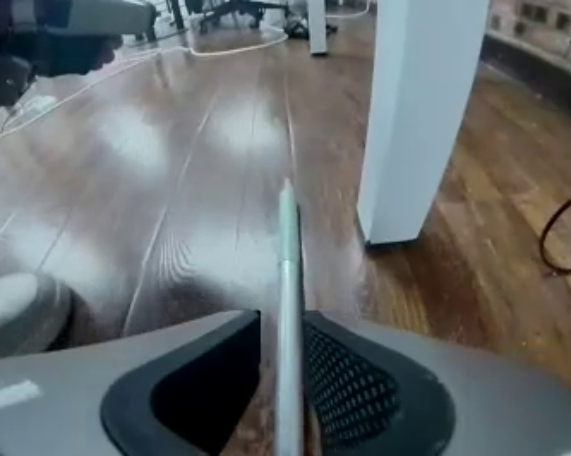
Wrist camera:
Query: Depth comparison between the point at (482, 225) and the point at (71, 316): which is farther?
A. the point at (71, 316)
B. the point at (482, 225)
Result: B.
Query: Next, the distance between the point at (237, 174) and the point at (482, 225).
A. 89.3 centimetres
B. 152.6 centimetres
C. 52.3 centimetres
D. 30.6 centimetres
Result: D.
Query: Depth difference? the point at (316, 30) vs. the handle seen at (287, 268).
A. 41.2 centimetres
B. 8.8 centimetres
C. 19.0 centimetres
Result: A.
